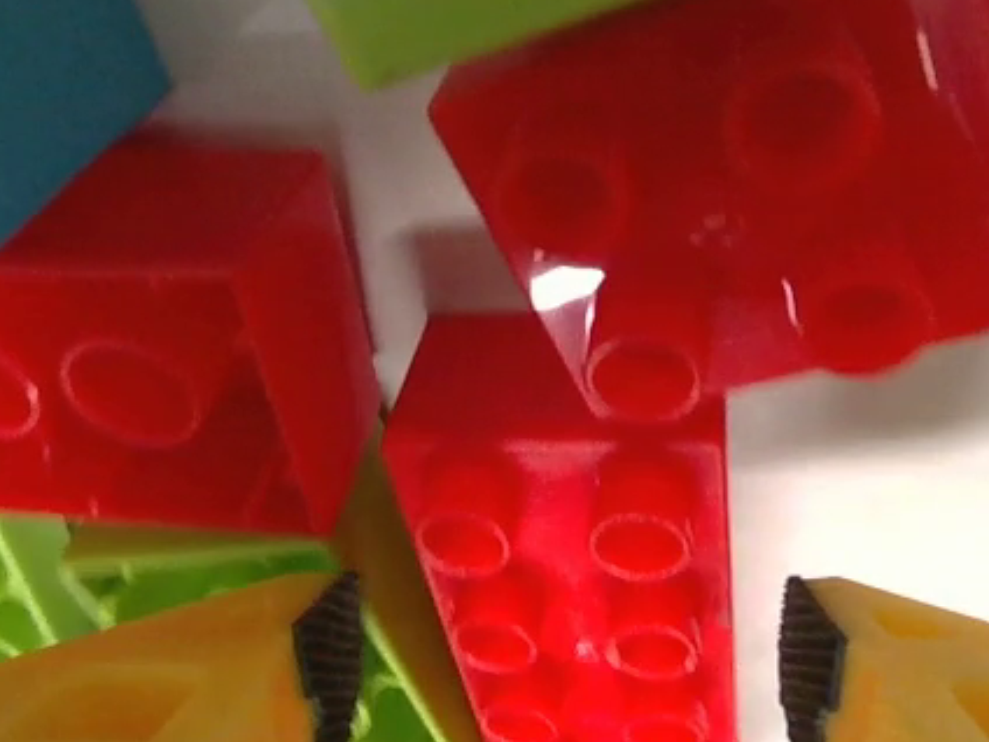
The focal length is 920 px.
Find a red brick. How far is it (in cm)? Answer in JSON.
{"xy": [565, 547], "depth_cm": 8.9}
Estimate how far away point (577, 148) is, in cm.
6.1
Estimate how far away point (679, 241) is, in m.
0.066
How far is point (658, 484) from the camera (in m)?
0.081
